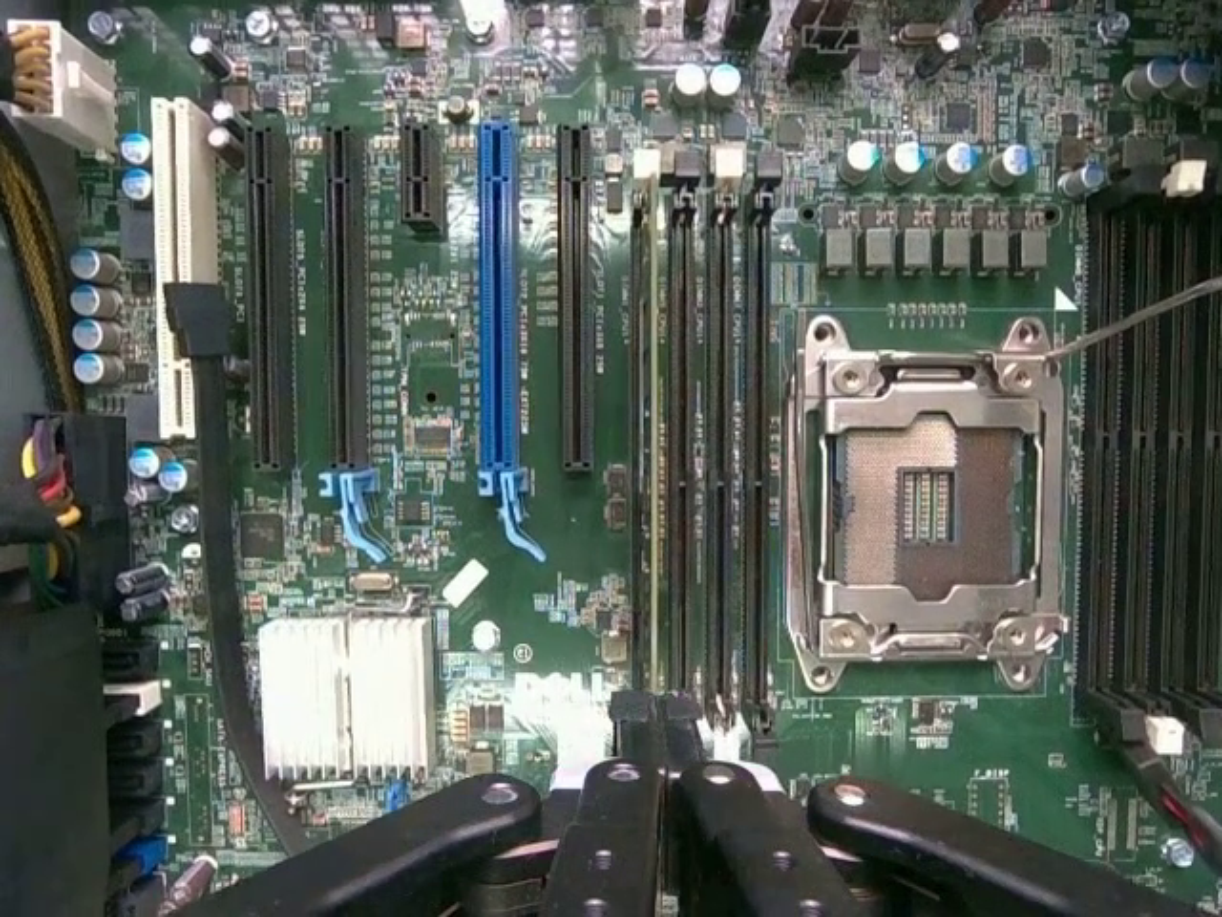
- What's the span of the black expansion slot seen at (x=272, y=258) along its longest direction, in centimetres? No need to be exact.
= 9
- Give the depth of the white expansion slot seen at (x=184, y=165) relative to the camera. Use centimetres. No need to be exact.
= 19
